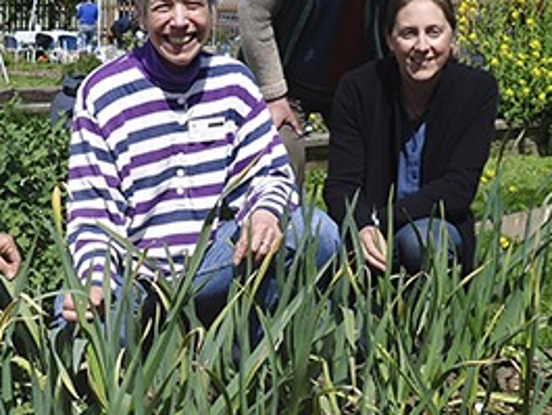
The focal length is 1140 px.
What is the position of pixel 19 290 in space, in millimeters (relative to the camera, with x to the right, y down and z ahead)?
(-461, 150, 2010)

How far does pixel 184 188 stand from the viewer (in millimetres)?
3033

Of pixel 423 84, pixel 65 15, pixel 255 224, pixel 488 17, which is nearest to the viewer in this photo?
pixel 255 224

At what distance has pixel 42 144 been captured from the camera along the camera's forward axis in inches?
135

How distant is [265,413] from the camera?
2359 millimetres

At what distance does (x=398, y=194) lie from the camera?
3504 mm

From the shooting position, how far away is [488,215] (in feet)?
9.64

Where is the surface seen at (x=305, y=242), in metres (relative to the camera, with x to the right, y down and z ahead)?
(0.06, 0.08, 2.43)

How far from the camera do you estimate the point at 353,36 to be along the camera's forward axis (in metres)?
3.89

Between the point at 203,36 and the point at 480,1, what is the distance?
9354 millimetres

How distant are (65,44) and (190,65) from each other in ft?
71.2

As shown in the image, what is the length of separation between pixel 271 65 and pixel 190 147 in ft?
2.63

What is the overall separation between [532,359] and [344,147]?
108cm

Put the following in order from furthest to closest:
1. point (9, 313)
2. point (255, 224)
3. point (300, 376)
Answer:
point (255, 224) > point (300, 376) > point (9, 313)

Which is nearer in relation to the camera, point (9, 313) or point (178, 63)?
point (9, 313)

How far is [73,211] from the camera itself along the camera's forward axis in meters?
2.89

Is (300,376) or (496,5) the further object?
(496,5)

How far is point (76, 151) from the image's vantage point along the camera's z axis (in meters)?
2.96

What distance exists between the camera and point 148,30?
2999mm

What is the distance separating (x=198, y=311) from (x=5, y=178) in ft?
2.47

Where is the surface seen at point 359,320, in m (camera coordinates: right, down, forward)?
(0.19, 0.26, 2.62)

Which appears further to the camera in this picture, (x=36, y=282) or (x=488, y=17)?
(x=488, y=17)

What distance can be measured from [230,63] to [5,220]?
0.77m
